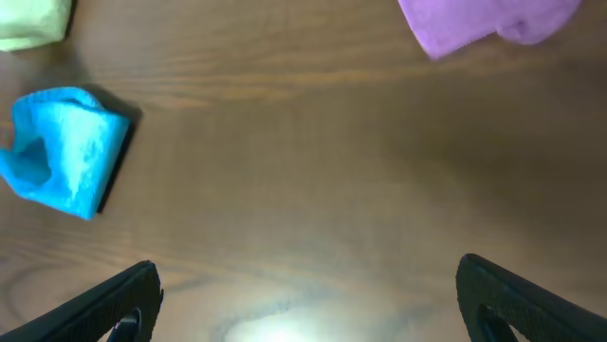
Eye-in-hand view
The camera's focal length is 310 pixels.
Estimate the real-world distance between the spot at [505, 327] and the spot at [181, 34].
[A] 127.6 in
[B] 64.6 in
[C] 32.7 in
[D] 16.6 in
D
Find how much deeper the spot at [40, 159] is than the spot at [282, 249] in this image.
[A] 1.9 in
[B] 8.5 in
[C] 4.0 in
C
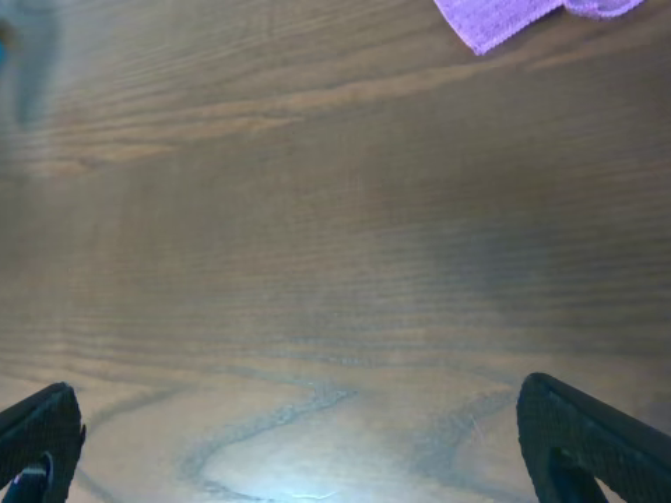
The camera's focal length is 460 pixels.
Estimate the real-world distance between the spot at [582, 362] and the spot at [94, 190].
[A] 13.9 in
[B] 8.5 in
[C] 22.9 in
A
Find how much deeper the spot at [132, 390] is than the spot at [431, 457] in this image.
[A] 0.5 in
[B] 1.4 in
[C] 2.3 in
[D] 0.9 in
C
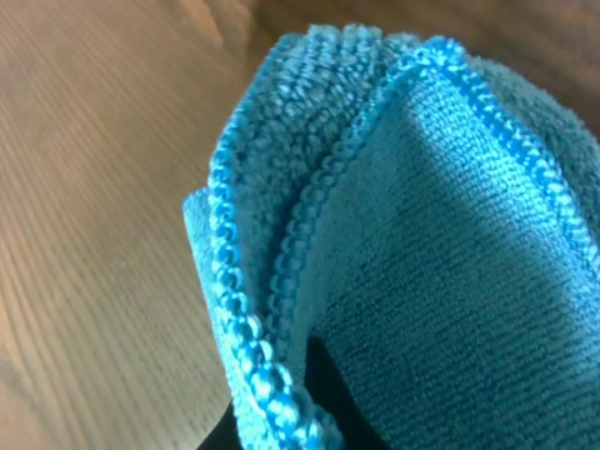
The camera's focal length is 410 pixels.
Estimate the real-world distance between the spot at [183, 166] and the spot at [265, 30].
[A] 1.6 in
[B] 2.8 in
B
